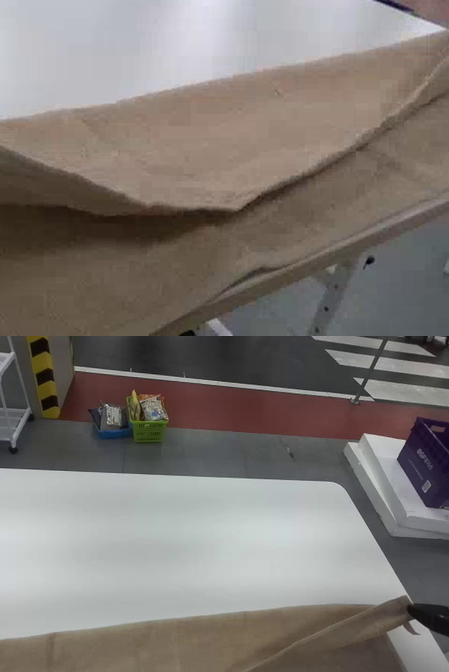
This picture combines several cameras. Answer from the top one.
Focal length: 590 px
How far is the towel @ <3, 318> from where the picture was taken? Report lengths in cm. Tell me briefly.
Answer:
I'd say 23.2 centimeters.
How far is the surface at <314, 203> from where the picture was taken? Report lengths in cm. Tell me briefly.
Answer:
I'd say 38.0 centimeters.
How far is the surface at <50, 226> from where the picture was taken? Report lengths in cm. Tell me briefly.
Answer:
I'd say 28.2 centimeters.
How far is the surface at <36, 152> from where the picture was taken? Report lengths in cm. Tell me briefly.
Answer:
I'd say 33.5 centimeters.
